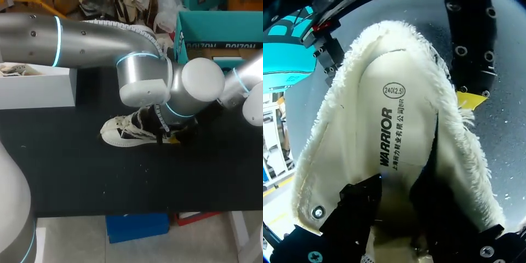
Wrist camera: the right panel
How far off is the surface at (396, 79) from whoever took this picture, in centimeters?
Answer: 7.0 centimeters
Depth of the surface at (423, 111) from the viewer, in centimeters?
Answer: 6.9 centimeters
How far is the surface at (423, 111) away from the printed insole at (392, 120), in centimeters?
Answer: 2.1 centimeters
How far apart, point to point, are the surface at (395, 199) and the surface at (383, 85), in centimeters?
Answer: 9.0 centimeters
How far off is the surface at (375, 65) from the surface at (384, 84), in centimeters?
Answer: 1.6 centimeters
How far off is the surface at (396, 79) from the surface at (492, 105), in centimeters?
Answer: 8.1 centimeters
